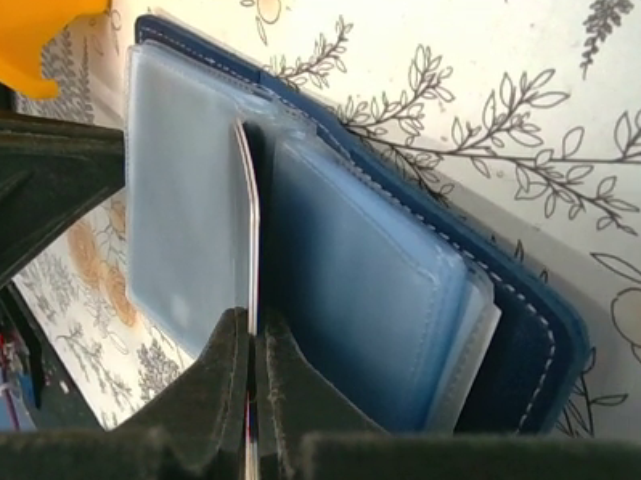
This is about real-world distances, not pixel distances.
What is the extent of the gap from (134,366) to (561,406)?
0.214 meters

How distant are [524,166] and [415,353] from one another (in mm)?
38

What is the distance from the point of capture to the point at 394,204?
0.122m

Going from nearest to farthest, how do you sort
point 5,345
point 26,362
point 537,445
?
1. point 537,445
2. point 26,362
3. point 5,345

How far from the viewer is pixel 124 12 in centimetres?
20.2

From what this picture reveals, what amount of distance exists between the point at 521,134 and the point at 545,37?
0.051 feet

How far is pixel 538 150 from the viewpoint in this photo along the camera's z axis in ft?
0.349

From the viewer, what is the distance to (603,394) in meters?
0.109

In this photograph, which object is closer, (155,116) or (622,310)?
(622,310)

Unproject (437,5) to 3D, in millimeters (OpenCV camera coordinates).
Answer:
(21, -41, 113)

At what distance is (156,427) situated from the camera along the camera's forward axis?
77 mm

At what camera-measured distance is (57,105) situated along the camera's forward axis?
27.1 centimetres

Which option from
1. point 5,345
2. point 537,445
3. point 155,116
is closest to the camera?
point 537,445

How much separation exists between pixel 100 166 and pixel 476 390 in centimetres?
14.3

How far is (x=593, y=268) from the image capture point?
10.5 cm

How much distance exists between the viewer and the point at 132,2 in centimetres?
19.6

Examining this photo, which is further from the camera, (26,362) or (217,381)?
(26,362)

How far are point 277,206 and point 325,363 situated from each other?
38mm

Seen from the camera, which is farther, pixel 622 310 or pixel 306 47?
pixel 306 47

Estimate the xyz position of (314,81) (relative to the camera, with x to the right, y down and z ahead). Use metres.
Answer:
(-0.002, -0.036, 0.142)

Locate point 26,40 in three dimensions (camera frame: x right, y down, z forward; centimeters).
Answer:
(-9.3, -6.3, 19.1)

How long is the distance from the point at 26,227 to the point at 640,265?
184 mm

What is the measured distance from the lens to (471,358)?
115 millimetres
